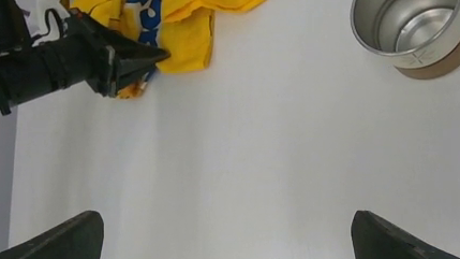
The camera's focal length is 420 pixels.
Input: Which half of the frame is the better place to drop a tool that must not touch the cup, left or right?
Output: Left
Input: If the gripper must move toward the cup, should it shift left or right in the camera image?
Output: Right
